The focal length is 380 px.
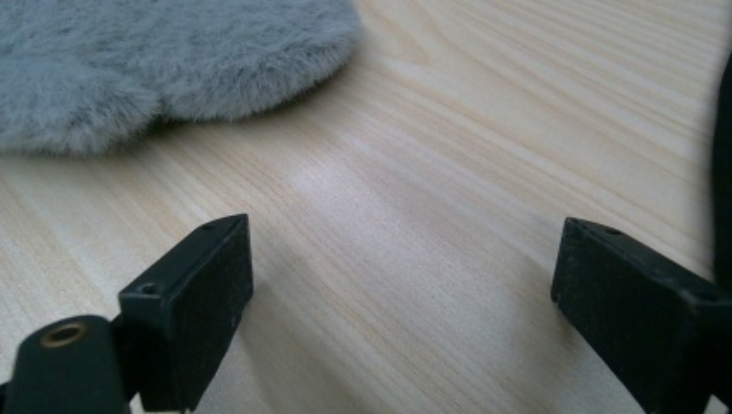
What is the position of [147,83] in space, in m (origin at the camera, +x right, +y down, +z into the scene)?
(-0.066, -0.037, 0.112)

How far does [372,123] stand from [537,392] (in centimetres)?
9.3

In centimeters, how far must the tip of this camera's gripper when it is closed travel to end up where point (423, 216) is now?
1.0

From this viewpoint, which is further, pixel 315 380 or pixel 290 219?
pixel 290 219

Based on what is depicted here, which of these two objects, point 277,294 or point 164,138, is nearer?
point 277,294

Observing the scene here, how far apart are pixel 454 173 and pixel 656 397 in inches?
2.97

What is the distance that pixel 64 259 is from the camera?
10.8 centimetres

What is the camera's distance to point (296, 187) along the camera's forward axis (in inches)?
4.68

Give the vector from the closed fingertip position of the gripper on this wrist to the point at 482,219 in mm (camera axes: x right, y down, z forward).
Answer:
(26, -3, 0)

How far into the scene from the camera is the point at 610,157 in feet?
0.403

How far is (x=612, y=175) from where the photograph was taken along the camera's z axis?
12.0cm

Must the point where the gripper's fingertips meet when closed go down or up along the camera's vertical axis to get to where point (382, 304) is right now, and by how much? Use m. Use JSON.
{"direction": "down", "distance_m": 0.020}

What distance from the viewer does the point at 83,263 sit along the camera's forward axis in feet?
0.351

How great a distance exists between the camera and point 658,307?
0.061 m

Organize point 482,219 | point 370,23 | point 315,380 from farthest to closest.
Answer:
point 370,23
point 482,219
point 315,380

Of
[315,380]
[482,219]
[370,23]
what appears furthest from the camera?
[370,23]

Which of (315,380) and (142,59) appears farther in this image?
(142,59)

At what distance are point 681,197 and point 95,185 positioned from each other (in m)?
0.184

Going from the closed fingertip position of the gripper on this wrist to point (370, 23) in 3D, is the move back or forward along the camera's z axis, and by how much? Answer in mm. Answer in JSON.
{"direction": "forward", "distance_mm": 45}

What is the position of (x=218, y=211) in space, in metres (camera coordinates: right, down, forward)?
(-0.045, 0.001, 0.115)

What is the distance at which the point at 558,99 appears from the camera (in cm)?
13.6

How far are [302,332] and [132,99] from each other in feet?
0.272

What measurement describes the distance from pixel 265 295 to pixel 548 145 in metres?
0.102

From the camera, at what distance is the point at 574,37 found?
0.152 m

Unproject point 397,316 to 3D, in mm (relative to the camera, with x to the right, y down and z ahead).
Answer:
(9, 29, 100)

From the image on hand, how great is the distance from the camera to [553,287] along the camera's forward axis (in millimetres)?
100

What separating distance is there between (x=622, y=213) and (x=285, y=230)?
0.334 feet
